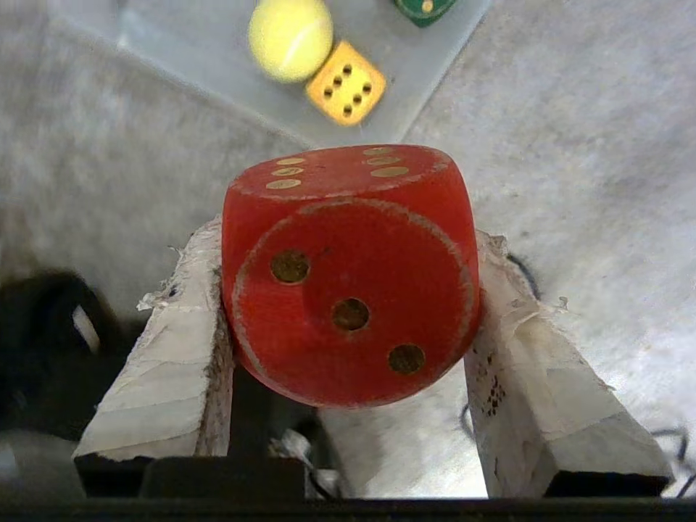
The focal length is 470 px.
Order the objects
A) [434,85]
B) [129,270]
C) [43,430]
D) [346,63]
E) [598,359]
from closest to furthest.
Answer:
[43,430] < [346,63] < [434,85] < [129,270] < [598,359]

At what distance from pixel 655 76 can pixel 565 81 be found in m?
0.076

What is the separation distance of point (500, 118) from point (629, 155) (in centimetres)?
13.5

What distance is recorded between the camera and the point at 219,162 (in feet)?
1.441

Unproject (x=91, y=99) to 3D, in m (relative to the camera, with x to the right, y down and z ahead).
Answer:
(-0.233, -0.147, 0.401)

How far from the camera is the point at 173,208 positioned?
1.512ft

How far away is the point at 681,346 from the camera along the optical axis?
60.5 centimetres

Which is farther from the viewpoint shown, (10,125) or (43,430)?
(10,125)

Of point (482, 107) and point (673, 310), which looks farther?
point (673, 310)

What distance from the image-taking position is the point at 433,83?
1.363 feet

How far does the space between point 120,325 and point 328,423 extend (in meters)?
0.311

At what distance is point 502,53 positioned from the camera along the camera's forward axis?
0.408m

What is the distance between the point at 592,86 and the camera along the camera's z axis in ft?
1.407

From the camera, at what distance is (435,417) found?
2.139 ft

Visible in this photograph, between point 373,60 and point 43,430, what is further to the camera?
point 373,60

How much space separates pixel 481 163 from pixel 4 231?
498 millimetres

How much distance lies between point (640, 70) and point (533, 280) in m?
0.221

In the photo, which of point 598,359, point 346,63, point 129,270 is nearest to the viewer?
point 346,63

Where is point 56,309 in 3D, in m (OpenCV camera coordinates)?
(-0.306, 0.051, 0.458)

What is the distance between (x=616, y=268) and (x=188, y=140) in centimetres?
47.1

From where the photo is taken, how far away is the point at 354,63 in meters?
0.356

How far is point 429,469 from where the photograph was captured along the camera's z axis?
71.8 centimetres

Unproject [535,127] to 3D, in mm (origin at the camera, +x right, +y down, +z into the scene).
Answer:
(171, -122, 444)
